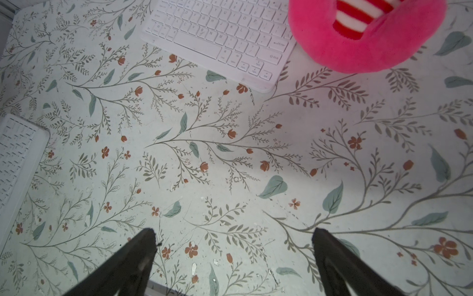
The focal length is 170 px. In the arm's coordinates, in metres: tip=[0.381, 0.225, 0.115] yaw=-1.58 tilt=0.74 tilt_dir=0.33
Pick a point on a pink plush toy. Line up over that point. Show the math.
Pink plush toy: pixel (363, 38)
Spot straight below the gripper: (260, 213)
Error right in the image ≈ 0.100 m
Error up in the image ≈ 0.144 m
Image right, in the arm's axes = (cos(yaw), sin(yaw)) = (cos(-1.58), sin(-1.58)) = (-0.009, -1.000)
Image up, in the arm's axes = (-sin(yaw), cos(yaw)) = (1.000, -0.009)
Move = error right · image right + error up · image up = 0.100 · (-0.009, -1.000) + 0.144 · (1.000, -0.009) = (0.143, -0.101) m
New position = tip + move = (0.381, 0.225) + (0.143, -0.101) = (0.524, 0.124) m
Distance to move = √(0.143² + (-0.101)²) = 0.175 m
Lined up before the move (within 0.02 m)? 0.175 ≥ 0.02, so no
